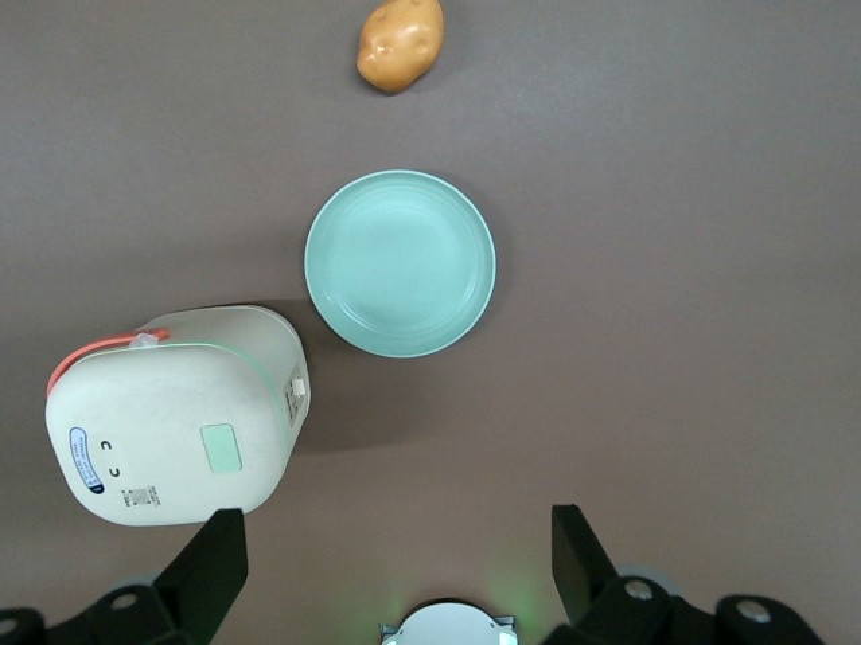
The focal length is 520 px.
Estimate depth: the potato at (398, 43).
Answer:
Approximately 45.7 centimetres
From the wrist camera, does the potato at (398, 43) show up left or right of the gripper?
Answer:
Left
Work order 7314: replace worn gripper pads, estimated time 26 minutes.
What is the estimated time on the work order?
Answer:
26 minutes
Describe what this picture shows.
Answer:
A top-down view of a grey-brown surface with a potato, a round plate and a white rounded appliance with a handle, with dark gripper jaws at the bottom edge.
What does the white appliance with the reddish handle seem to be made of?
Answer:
Mostly plastic
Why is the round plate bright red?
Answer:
The plate isn't red; it is a light turquoise colour.
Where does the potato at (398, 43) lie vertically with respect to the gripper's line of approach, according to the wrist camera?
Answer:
26.1 centimetres up
